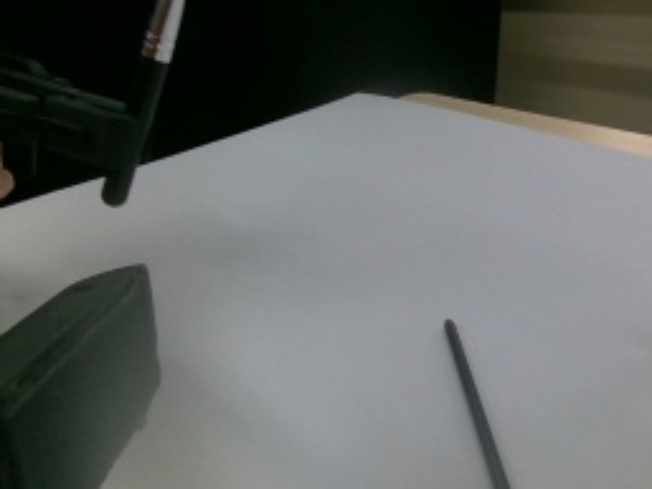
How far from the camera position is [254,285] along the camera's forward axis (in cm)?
34.0

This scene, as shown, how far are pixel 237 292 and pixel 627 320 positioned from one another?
0.216 meters

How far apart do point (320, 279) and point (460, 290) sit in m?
0.084

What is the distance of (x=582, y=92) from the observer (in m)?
1.522

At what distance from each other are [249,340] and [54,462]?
0.754 feet

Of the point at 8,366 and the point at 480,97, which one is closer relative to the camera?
the point at 8,366

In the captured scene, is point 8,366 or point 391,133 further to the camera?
point 391,133

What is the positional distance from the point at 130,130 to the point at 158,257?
16.1cm

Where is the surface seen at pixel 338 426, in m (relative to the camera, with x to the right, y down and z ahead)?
(0.006, 0.078, 0.233)

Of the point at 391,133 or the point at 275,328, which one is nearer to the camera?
the point at 275,328

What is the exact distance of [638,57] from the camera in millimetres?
1368

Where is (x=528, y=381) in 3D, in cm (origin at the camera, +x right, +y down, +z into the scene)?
(9.1, 6.1, 23.8)

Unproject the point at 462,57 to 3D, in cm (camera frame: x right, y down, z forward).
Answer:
(32.1, -43.9, 126.7)

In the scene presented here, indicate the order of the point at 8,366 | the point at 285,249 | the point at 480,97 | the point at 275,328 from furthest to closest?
the point at 480,97, the point at 285,249, the point at 275,328, the point at 8,366

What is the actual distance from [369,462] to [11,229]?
37.7cm

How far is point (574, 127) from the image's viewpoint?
21.53 inches

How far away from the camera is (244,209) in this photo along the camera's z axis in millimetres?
436

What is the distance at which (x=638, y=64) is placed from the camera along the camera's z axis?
1375mm

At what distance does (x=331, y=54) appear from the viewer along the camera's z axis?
3.363 feet

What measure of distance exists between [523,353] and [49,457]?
0.228 metres

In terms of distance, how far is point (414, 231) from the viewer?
0.368 metres

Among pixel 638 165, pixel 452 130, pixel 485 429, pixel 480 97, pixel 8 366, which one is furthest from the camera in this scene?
pixel 480 97

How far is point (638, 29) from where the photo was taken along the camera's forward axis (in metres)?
1.343
